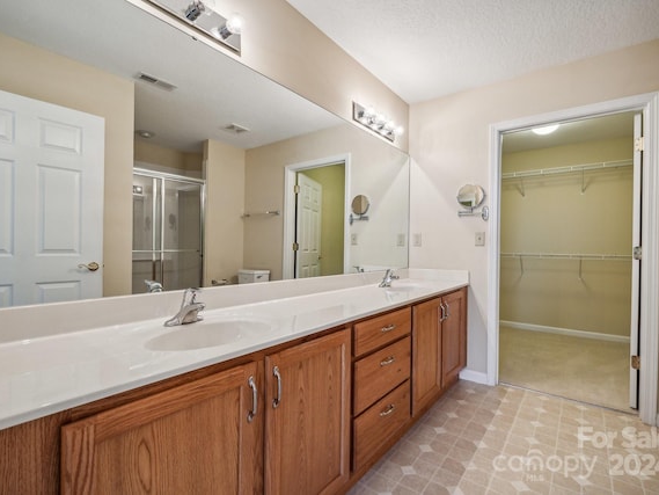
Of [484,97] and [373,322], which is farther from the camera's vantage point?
[484,97]

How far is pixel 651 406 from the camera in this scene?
76.9 inches

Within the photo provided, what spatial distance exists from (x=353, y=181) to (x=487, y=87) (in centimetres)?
131

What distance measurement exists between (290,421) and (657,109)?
264 cm

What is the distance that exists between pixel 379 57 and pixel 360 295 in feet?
5.22

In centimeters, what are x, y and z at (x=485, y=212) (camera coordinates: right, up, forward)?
(119, 26, 249)

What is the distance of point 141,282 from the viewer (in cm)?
121

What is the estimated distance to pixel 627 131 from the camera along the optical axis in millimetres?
3394

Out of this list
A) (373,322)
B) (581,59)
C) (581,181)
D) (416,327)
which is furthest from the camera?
(581,181)

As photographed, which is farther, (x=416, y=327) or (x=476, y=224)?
(x=476, y=224)

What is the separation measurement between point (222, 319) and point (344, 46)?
6.03 ft

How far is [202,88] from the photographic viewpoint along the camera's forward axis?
4.62 feet

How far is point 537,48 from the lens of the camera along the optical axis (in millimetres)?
2081

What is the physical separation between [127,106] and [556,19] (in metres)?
2.21

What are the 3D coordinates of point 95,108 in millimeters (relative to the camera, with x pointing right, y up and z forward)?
(-779, 462, 1079)

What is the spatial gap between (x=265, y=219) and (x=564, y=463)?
1907 millimetres

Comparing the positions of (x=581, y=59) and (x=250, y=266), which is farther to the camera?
(x=581, y=59)

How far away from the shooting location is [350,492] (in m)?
1.40

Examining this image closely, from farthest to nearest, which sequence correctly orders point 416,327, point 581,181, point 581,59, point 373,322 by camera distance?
point 581,181
point 581,59
point 416,327
point 373,322

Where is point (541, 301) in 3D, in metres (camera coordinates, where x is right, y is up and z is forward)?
(2.61, -0.67, 4.04)

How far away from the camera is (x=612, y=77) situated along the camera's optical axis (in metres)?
2.10

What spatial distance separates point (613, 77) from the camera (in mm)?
2097

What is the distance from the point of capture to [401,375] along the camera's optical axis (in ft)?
5.49
